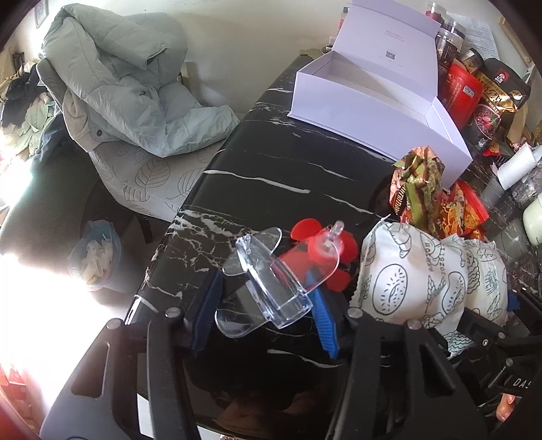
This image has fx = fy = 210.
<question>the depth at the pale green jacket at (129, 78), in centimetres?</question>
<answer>40.3</answer>
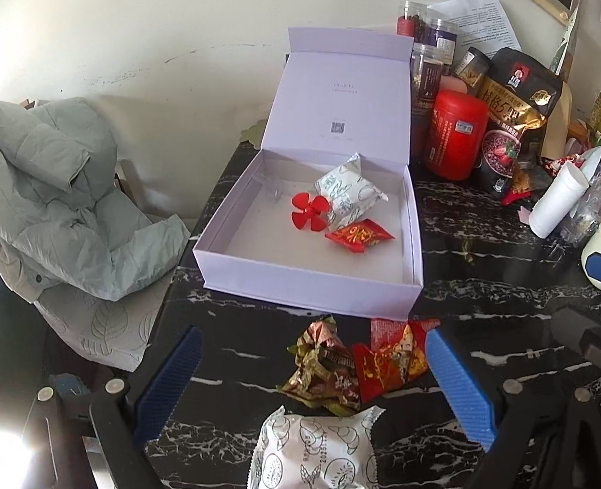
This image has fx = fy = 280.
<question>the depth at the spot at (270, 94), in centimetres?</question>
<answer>60.2</answer>
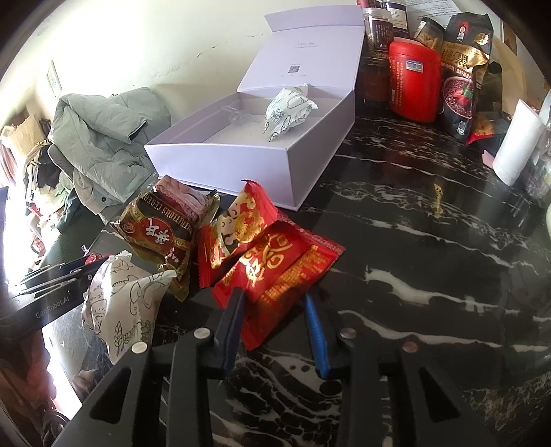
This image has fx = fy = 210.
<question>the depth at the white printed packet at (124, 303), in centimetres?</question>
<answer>9.8</answer>
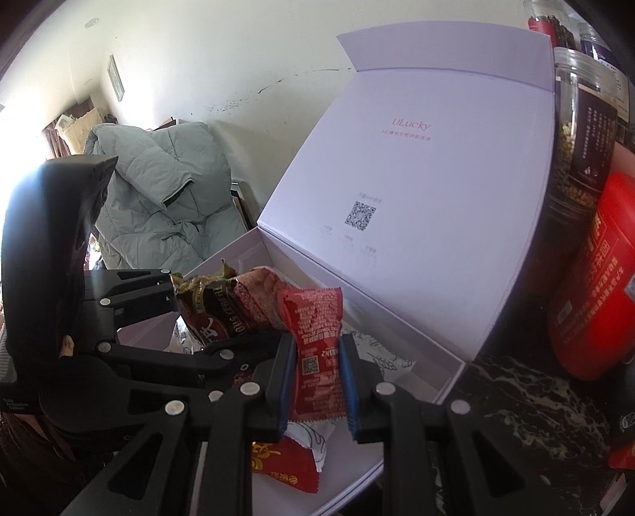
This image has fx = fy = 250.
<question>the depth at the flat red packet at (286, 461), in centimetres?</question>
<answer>11.7</answer>
